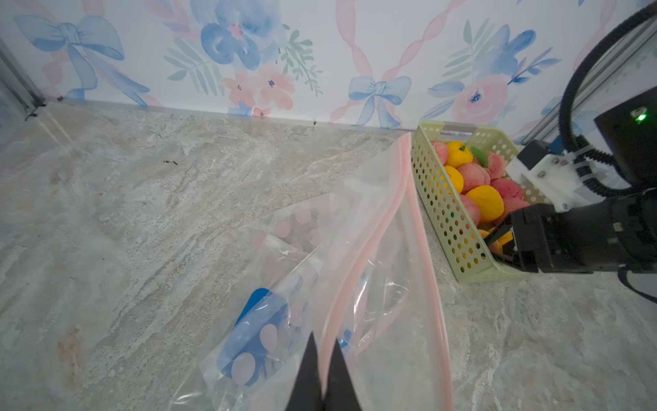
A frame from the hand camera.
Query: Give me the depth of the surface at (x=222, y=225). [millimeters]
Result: About 343 mm.
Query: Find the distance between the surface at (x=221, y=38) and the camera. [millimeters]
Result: Close to 411 mm.
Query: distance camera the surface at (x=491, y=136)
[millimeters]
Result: It's 505 mm away.
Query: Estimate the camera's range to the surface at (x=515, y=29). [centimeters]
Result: Depth: 46.2 cm.
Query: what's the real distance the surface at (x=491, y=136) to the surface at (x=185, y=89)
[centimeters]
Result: Roughly 65.2 cm in a straight line.
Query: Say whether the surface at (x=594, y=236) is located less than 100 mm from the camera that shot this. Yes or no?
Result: No
